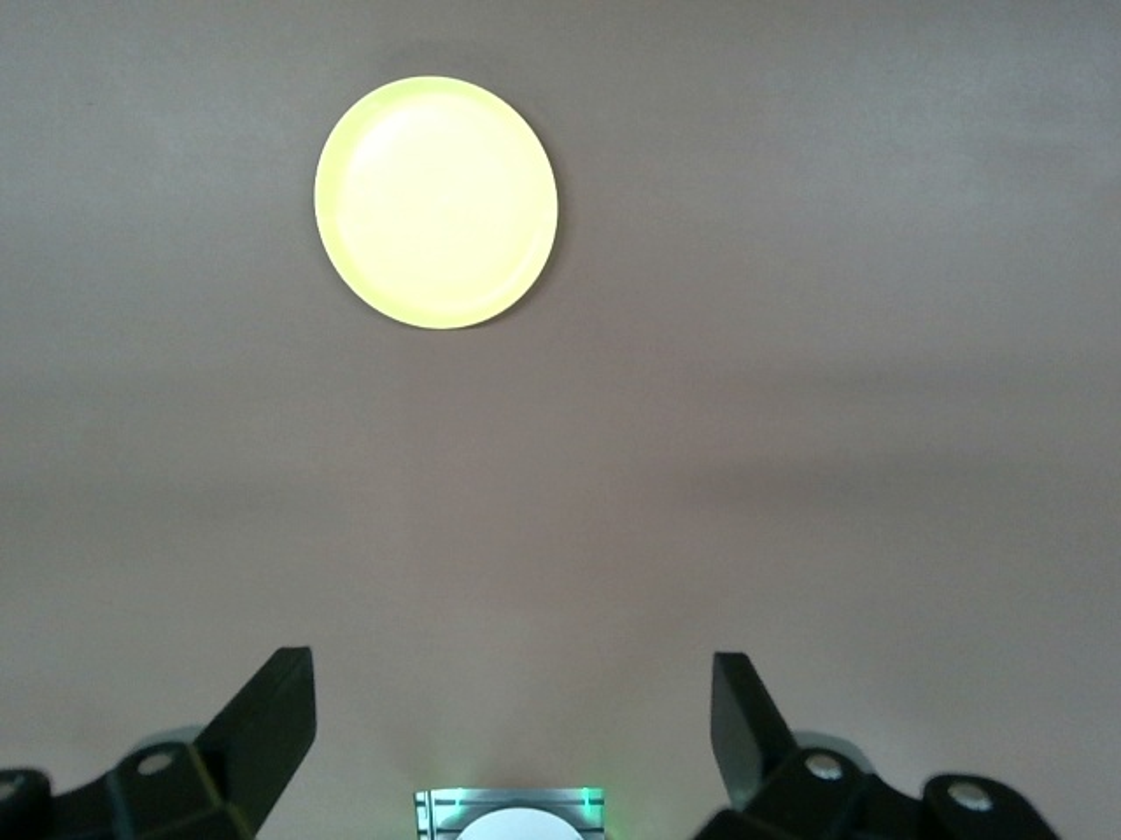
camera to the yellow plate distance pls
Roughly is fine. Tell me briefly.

Estimated at 52 cm.

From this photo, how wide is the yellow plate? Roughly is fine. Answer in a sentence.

I'd estimate 18 cm.

